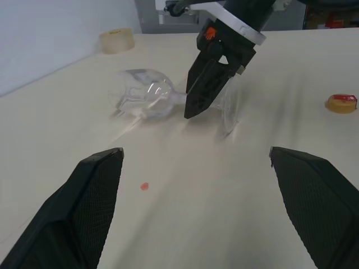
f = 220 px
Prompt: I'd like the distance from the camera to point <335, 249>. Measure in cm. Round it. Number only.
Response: 6

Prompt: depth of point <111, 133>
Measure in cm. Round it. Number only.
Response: 32

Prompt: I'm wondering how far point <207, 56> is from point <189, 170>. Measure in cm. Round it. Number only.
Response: 13

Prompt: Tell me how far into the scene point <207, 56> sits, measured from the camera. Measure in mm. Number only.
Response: 241

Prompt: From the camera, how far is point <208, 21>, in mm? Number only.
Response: 225

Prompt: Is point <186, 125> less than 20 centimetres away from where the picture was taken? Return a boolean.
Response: False

